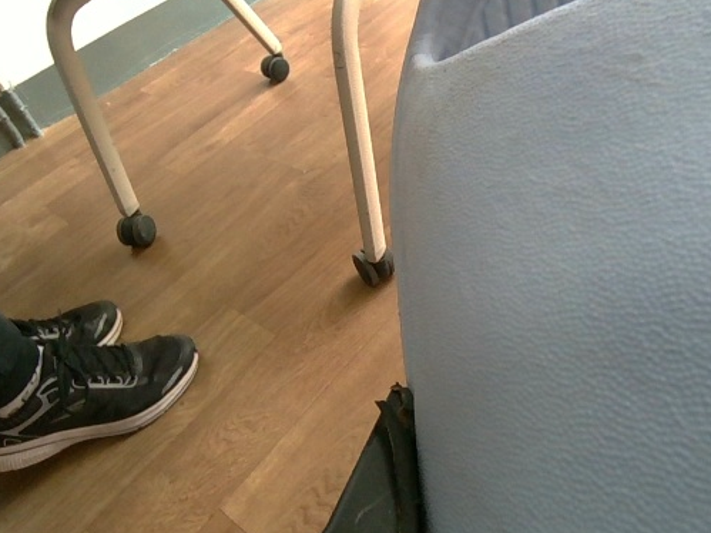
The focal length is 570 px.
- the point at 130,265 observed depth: 90.8 centimeters
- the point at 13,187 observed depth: 117.8 centimeters
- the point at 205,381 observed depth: 71.1 centimeters
